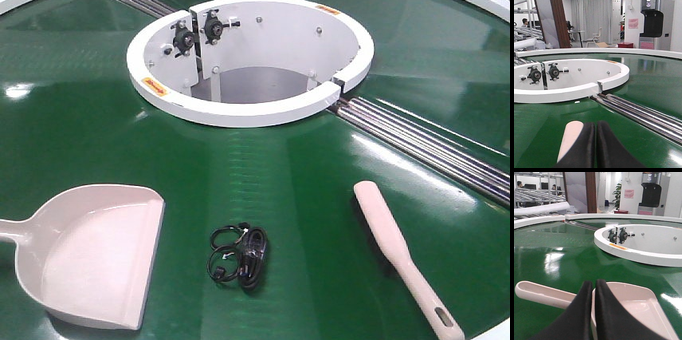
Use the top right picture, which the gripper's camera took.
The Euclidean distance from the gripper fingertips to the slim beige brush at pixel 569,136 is 0.249 meters.
